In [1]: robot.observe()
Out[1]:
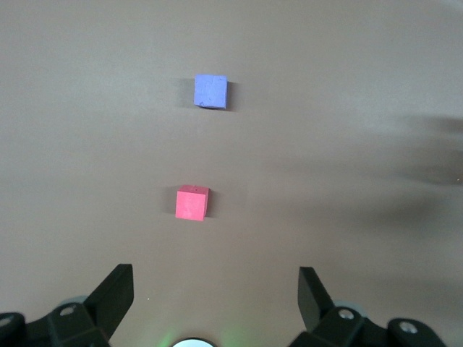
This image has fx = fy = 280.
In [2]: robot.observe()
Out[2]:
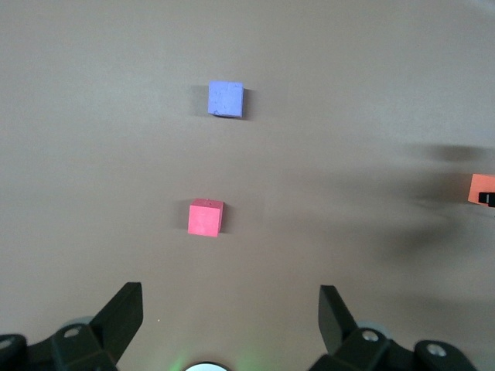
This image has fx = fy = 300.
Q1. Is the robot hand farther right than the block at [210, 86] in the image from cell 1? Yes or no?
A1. yes

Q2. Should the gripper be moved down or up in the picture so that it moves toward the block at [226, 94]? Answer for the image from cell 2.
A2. up

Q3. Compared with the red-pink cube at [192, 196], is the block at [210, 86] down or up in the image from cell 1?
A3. up

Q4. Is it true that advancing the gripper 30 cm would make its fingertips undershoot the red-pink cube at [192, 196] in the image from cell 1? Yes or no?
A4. yes

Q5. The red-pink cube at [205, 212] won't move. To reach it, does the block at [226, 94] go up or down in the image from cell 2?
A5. down

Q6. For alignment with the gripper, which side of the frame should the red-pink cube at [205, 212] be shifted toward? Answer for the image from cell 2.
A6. right

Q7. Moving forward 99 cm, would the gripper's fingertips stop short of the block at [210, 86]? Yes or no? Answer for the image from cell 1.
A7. no

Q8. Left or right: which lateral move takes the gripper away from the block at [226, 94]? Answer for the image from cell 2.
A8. right

